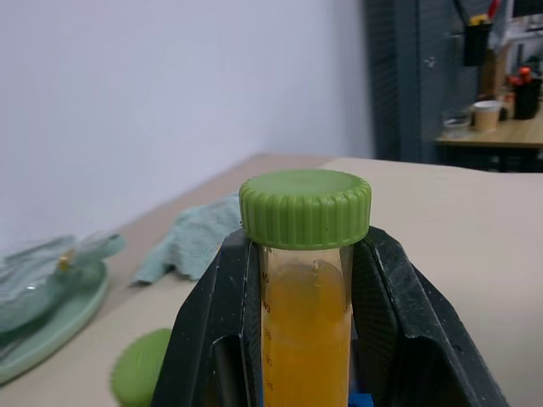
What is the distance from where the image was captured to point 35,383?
28.6 cm

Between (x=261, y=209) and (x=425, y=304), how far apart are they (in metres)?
0.037

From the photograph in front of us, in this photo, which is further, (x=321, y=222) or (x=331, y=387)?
(x=331, y=387)

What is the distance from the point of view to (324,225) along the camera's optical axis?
70 mm

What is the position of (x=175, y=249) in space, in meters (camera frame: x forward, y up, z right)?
(0.377, -0.049, -0.107)

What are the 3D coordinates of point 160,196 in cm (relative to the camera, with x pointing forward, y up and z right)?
(60.0, 1.8, -19.7)

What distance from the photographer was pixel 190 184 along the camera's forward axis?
64.7 cm

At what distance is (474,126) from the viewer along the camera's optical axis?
112.2 centimetres

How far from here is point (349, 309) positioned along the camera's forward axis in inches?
3.42

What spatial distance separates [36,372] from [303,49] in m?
0.807

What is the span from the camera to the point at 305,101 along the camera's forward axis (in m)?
0.852

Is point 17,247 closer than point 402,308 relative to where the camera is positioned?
No

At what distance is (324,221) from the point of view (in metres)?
0.070

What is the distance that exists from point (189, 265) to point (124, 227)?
0.227 meters

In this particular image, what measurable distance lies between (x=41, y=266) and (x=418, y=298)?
1.263ft

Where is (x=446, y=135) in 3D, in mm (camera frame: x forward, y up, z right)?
(1111, 238, 588)

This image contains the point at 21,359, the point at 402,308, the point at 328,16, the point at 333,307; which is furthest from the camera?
the point at 328,16

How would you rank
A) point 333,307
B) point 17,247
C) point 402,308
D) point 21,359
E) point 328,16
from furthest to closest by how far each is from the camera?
1. point 328,16
2. point 17,247
3. point 21,359
4. point 333,307
5. point 402,308

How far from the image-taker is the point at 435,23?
95.8cm

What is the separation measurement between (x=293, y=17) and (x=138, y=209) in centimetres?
57.6

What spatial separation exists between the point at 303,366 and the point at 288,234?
4.2 centimetres

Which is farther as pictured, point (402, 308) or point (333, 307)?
point (333, 307)

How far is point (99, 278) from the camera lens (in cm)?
37.6
